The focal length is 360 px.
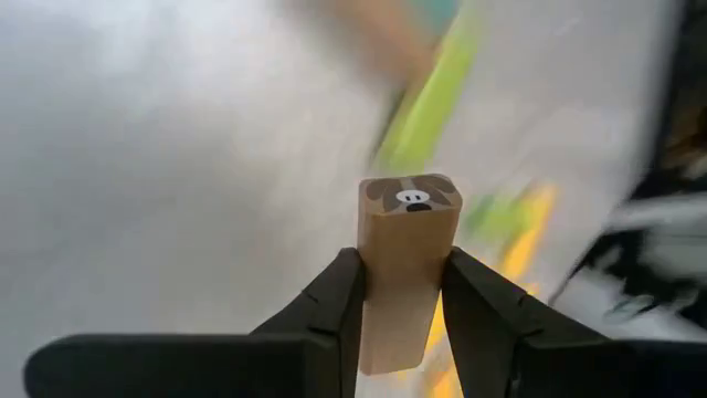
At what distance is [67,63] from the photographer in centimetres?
9.3

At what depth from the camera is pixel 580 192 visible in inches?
15.05

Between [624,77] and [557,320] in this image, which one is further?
[624,77]

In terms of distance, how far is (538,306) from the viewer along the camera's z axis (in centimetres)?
6.7

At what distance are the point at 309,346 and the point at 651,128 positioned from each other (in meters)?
0.621

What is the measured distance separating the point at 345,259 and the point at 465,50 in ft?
0.425

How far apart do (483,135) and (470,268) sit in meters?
0.164

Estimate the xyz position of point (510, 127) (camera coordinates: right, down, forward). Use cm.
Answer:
(10.8, -5.3, 24.9)

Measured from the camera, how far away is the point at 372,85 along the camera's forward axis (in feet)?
0.525

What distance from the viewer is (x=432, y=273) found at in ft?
0.310

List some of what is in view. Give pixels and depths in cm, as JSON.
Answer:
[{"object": "brown block", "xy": [405, 265], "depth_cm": 9.1}]

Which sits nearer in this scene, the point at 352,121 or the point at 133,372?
the point at 133,372

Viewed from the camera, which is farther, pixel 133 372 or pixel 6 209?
pixel 6 209

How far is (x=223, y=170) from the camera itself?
5.04 inches

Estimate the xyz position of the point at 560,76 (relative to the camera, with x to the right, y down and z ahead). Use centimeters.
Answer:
(15.9, -9.8, 27.7)

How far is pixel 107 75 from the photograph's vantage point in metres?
0.099

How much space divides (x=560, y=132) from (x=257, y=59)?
0.279 metres

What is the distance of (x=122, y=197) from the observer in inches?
4.32
